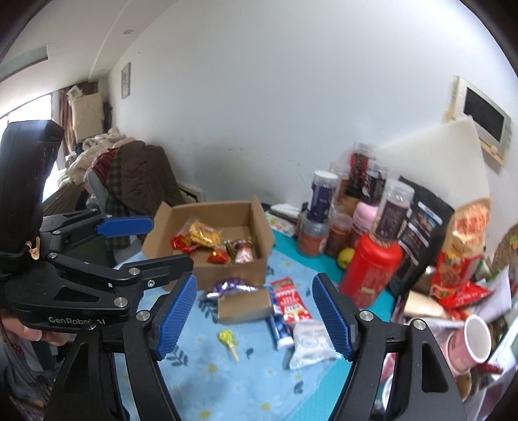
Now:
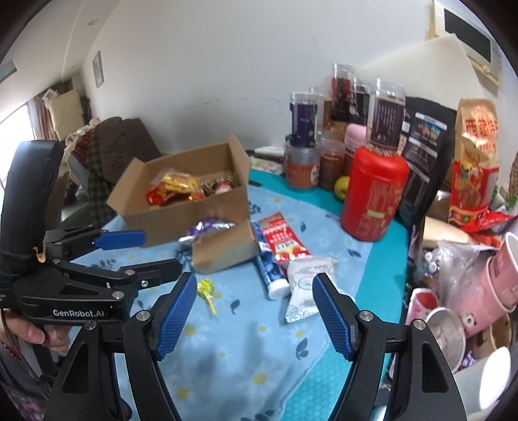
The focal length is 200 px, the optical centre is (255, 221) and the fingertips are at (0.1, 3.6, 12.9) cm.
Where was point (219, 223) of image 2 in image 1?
[241, 285]
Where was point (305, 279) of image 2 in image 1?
[306, 340]
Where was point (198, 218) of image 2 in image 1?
[223, 277]
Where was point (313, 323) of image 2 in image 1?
[308, 369]
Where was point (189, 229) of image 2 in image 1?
[215, 286]
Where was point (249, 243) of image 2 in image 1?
[266, 307]
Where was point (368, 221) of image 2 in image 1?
[361, 295]
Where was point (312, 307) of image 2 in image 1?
[309, 359]
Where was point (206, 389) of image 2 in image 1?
[222, 412]
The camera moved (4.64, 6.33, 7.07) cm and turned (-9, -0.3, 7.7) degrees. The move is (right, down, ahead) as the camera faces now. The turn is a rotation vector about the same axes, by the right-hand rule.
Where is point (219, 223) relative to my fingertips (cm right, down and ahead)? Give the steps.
In image 1: (241, 285)
Lens distortion: small
With the camera's turn undone = (241, 285) rotated by (9, 0.3, -7.7) degrees = (249, 253)
Parallax in x = 249 − 219 = 30 px
Pixels from centre = 249 − 255 = -6 px
Depth = (focal length × move right − pixels from centre × move ahead) ÷ parallax = (200 × 4.64 − (-6) × 7.07) ÷ 30 = (928 − (-42.42)) ÷ 30 = 970.42 ÷ 30 = 32.3 cm
Right of the camera = (x − centre x) × depth ÷ focal length = (219 − 255) × 32.3 ÷ 200 = -5.8 cm
Down from the camera = (y − centre y) × depth ÷ focal length = (223 − 221) × 32.3 ÷ 200 = 0.3 cm
Offset = (right, down, depth) − fingertips = (-5.8, 0.3, 32.3) − (0.1, 3.6, 12.9) = (-5.9, -3.3, 19.4) cm
Is that point where the fingertips would close? no
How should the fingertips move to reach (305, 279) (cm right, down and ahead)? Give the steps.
In image 1: (306, 340)
Lens distortion: too large to triangulate
Estimated depth ≈ 22.9 cm
Right of the camera ≈ 6.0 cm
Down from the camera ≈ 7.1 cm
Offset = (right, down, depth) − fingertips = (6.0, 7.1, 22.9) − (0.1, 3.6, 12.9) = (5.9, 3.5, 10.0) cm
Is that point where the fingertips would close? no
